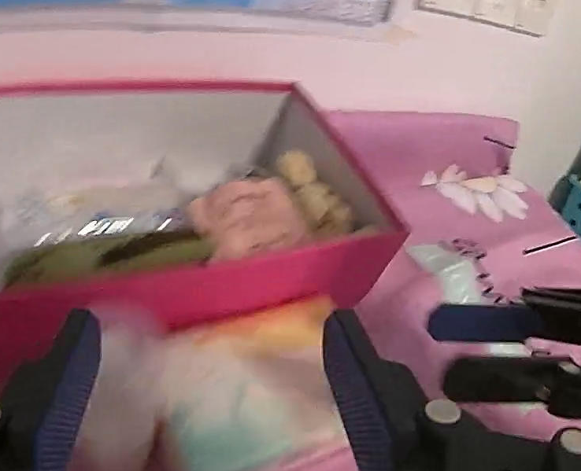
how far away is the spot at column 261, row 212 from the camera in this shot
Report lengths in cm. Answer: 32.6 centimetres
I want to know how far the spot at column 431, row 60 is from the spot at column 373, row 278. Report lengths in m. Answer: 0.287 metres
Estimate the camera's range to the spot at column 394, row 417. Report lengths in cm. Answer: 8.4 centimetres
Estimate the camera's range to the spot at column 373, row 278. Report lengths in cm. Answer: 33.3 centimetres
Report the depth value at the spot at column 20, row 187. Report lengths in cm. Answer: 32.9 centimetres
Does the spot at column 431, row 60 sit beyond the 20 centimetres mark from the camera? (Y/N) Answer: Y
